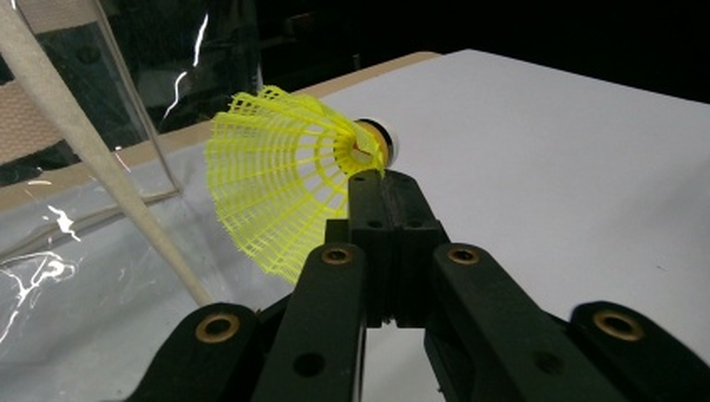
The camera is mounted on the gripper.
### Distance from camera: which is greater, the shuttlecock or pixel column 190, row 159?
Pixel column 190, row 159

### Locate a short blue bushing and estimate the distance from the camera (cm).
Short blue bushing not found

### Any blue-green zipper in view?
No

